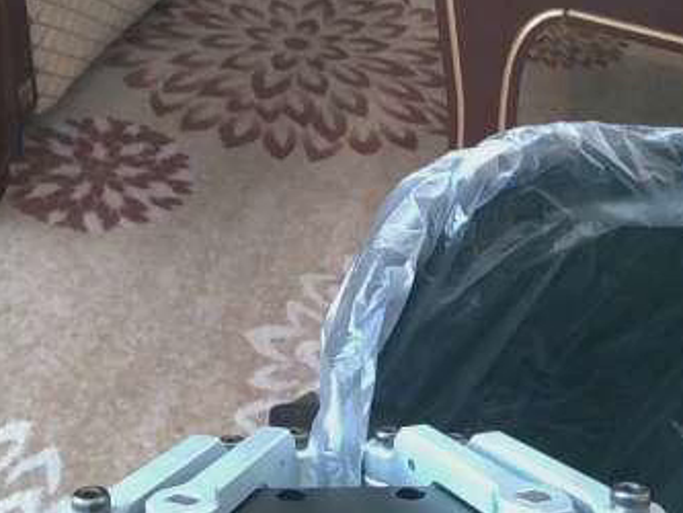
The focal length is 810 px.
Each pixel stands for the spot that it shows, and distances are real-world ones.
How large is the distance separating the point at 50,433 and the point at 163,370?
116 mm

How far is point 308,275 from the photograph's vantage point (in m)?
0.87

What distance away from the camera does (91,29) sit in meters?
0.97

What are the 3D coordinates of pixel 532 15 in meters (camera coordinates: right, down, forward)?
(0.168, -0.214, 0.719)

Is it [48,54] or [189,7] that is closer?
[48,54]

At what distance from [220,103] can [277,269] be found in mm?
318

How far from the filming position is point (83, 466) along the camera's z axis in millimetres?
661

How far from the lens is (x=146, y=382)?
0.73 m

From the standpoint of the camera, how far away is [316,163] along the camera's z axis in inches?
39.92

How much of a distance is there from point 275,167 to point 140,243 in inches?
8.39

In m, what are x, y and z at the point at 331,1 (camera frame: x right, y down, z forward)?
(-0.019, -0.428, 1.342)

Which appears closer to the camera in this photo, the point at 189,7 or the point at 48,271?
the point at 48,271

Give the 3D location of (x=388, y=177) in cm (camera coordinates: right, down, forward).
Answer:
(5.7, -9.9, 101.6)

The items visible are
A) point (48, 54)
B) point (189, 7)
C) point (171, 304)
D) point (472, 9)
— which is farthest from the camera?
point (189, 7)

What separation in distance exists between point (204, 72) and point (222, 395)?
55.4cm

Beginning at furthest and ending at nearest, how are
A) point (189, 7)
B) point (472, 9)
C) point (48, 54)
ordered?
1. point (189, 7)
2. point (48, 54)
3. point (472, 9)

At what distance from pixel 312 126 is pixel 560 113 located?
1.248 feet

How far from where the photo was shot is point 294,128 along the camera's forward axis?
3.488ft

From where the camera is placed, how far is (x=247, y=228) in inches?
35.61

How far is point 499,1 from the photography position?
71.9 centimetres

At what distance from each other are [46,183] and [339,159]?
36.0 cm

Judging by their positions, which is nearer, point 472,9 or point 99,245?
point 472,9

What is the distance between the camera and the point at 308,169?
100.1 cm
